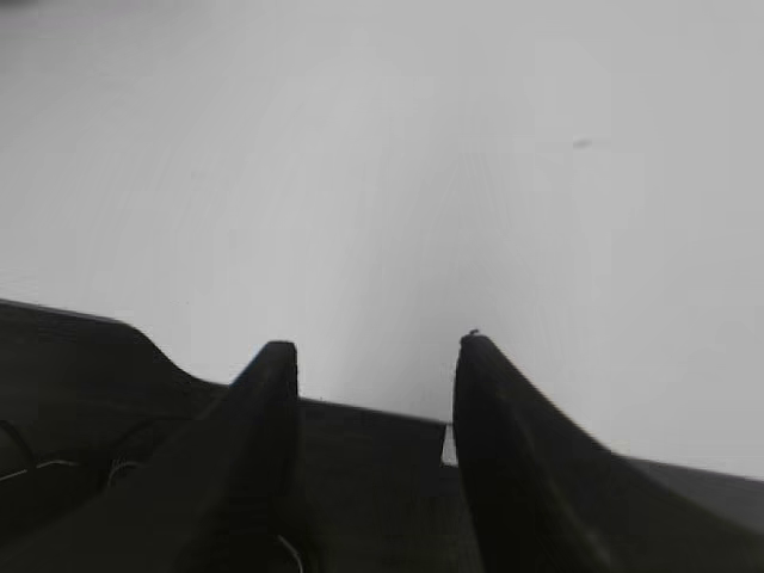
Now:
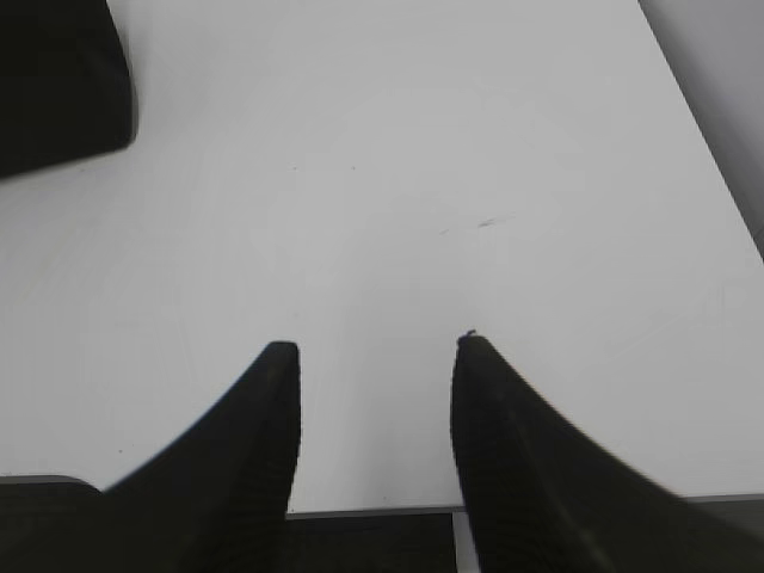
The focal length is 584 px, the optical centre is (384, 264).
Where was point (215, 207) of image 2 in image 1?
[295, 72]
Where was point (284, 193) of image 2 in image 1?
[370, 72]
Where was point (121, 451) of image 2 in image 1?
[175, 308]
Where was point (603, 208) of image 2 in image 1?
[707, 160]
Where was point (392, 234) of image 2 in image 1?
[475, 143]
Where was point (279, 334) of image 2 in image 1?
[342, 226]
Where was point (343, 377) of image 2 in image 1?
[398, 284]
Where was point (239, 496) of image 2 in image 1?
on the gripper
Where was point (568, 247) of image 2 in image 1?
[659, 197]
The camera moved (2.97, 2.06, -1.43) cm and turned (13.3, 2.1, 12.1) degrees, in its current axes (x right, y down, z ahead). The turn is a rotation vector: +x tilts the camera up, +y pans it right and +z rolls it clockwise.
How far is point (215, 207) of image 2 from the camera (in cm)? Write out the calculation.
Same point in image 1: (295, 72)
Lens distortion: small
With the camera's turn undone = (295, 72) rotated by (-13.3, -2.1, -12.1) degrees = (254, 236)
Parallax in x = 254 - 215 = 39 px
Pixels from centre = 254 - 384 = -130 px
Depth = (focal length * move right - pixels from centre * move ahead) / parallax = (584 * 2.97 - (-130) * (-1.43)) / 39 = (1734.48 - 185.9) / 39 = 1548.58 / 39 = 39.7 cm
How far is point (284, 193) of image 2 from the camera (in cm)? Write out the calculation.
Same point in image 1: (370, 72)
Lens distortion: small
With the camera's turn undone = (370, 72) rotated by (-13.3, -2.1, -12.1) degrees = (325, 222)
Parallax in x = 325 - 284 = 41 px
Pixels from centre = 325 - 384 = -59 px
Depth = (focal length * move right - pixels from centre * move ahead) / parallax = (584 * 2.97 - (-59) * (-1.43)) / 41 = (1734.48 - 84.37) / 41 = 1650.11 / 41 = 40.2 cm
